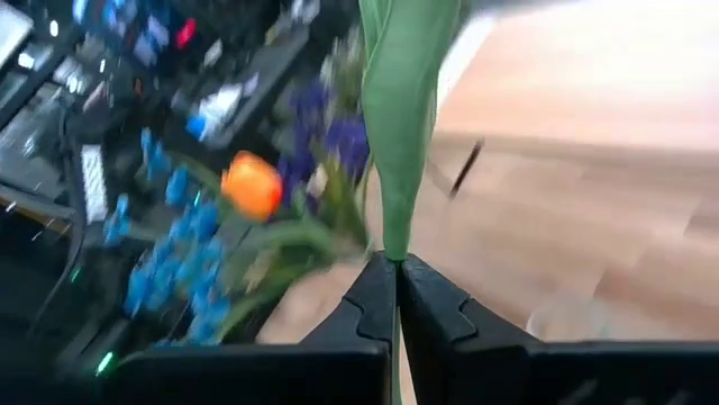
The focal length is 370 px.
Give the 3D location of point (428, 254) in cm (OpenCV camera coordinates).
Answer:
(8.9, 7.4, 52.4)

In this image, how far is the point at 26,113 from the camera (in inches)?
101.08

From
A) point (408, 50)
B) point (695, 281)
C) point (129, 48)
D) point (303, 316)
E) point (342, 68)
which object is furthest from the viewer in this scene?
point (129, 48)

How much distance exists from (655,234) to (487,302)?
0.593ft

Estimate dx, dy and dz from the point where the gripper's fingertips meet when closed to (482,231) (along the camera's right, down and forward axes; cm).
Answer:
(14.4, 1.9, 37.6)

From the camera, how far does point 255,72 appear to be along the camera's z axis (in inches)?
50.13

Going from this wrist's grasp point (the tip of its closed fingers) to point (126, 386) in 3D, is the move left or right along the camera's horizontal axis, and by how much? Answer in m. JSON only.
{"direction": "left", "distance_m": 0.035}

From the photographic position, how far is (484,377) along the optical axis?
0.047 meters

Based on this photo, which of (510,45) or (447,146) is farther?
(447,146)

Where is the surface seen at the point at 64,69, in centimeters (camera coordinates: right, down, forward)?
(-221.0, -97.7, 263.7)

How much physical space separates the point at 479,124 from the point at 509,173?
6.17 inches

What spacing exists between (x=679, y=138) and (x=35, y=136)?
3.564 meters

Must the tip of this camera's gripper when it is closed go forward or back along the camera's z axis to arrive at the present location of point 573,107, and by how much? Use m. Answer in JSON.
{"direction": "forward", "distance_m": 0.206}

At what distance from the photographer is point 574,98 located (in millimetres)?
319

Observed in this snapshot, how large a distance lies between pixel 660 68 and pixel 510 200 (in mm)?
229

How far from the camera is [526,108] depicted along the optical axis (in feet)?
1.149

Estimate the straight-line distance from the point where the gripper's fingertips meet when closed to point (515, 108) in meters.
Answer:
0.306

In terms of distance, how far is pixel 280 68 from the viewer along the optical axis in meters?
1.115

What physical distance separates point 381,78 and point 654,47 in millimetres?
320

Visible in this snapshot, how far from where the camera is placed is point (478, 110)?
1.295 ft

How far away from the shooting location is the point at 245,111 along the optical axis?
1080mm

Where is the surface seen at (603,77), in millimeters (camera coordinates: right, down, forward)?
(204, -108, 311)

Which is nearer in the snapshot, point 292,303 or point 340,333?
point 340,333

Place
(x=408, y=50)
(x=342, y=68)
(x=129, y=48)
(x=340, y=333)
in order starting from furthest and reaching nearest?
1. (x=129, y=48)
2. (x=342, y=68)
3. (x=408, y=50)
4. (x=340, y=333)

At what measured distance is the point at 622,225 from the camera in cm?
37.6
